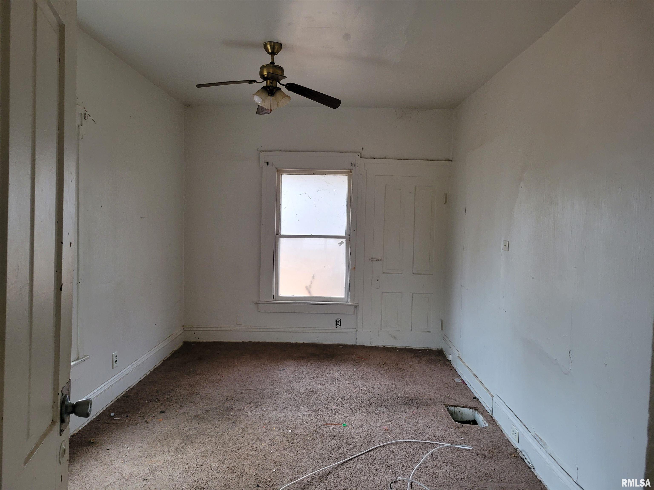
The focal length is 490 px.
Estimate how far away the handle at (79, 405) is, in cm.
132.1
